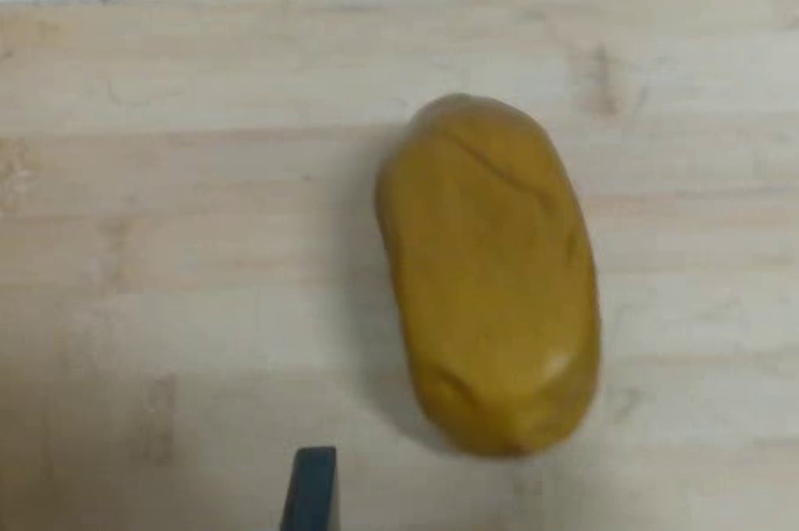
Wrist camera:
How broad is the potato? Approximately 47 millimetres
How far is the potato from me, looking through this camera? Approximately 247 millimetres
Length of the potato? Approximately 91 millimetres
